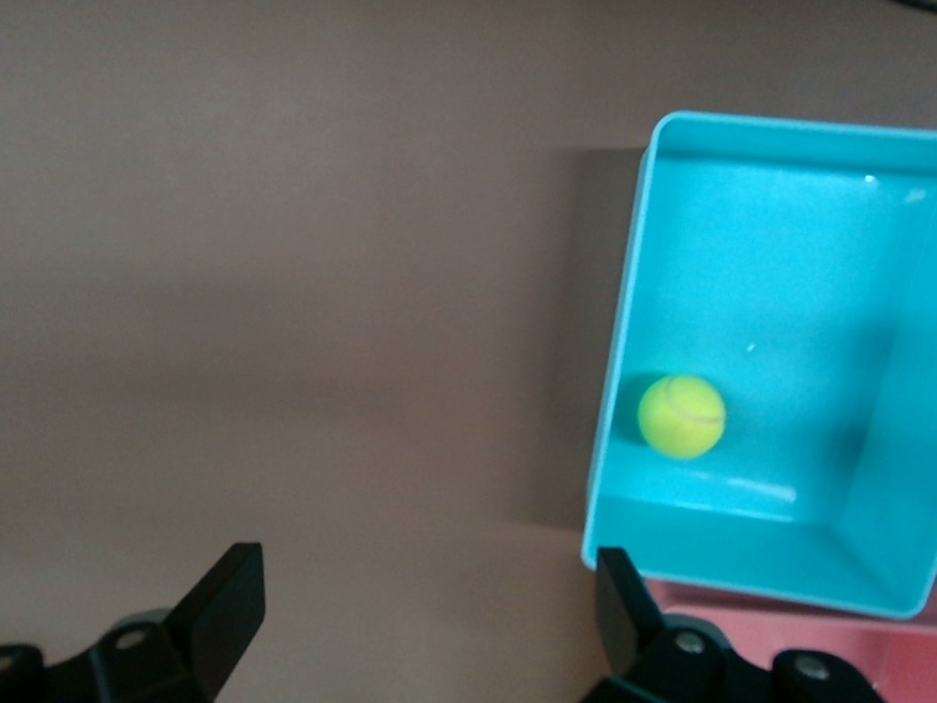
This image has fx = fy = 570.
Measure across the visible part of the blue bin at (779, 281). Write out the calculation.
Physical size: about 31.6 cm
Edge pixels: (756, 594), (795, 122)
Apparent size = sqrt((795 - 756)^2 + (594 - 122)^2) = 474 px
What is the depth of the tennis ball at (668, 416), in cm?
42.1
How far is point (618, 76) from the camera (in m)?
0.427
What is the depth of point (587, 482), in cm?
47.4
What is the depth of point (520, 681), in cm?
56.0
